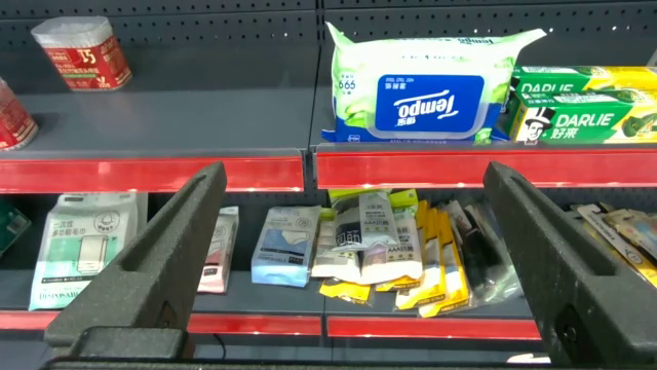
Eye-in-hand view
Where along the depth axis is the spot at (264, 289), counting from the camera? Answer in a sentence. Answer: The camera sees the spot at (264, 289) at a depth of 68.7cm.
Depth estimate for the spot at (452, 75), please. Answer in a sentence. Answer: The distance from the camera to the spot at (452, 75) is 29.0cm.
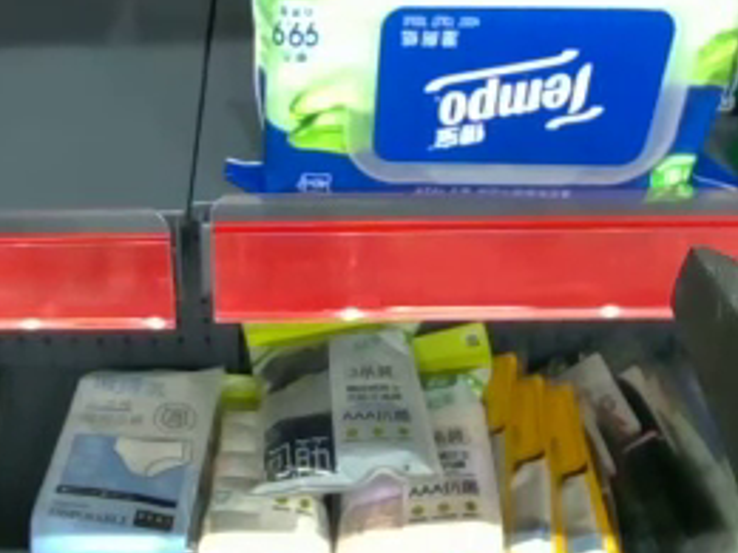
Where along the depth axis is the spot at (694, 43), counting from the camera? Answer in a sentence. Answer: The camera sees the spot at (694, 43) at a depth of 31.7cm.
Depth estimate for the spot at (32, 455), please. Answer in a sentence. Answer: The distance from the camera to the spot at (32, 455) is 73.4cm.
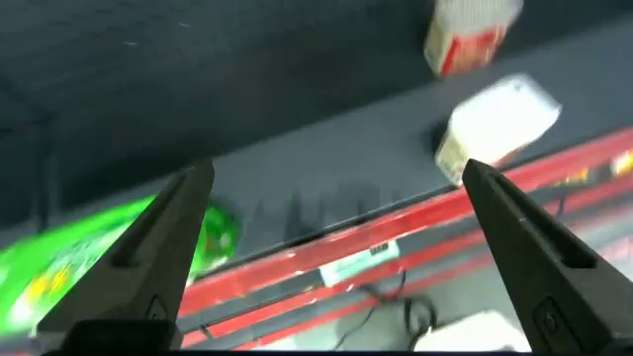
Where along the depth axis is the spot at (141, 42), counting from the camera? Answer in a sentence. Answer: The camera sees the spot at (141, 42) at a depth of 40.6cm.
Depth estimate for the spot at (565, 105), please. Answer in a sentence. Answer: The distance from the camera to the spot at (565, 105) is 36.7cm.
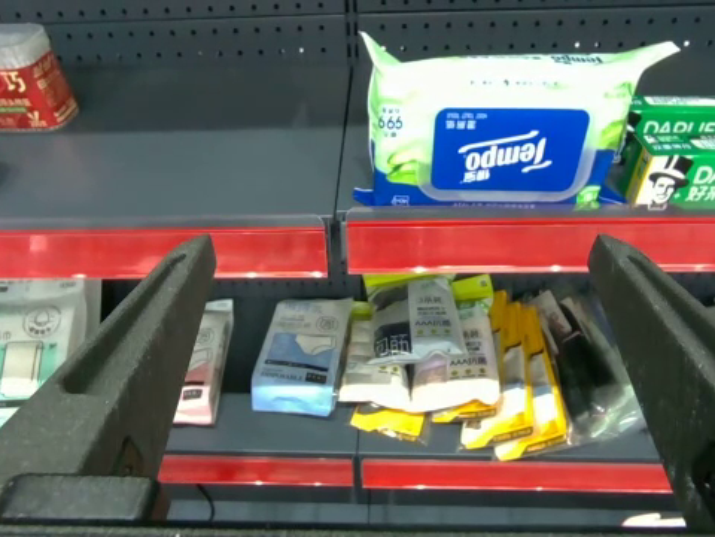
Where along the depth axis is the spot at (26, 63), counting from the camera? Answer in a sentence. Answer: The camera sees the spot at (26, 63) at a depth of 43.8cm.
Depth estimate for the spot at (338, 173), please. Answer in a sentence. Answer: The distance from the camera to the spot at (338, 173) is 40.6cm.
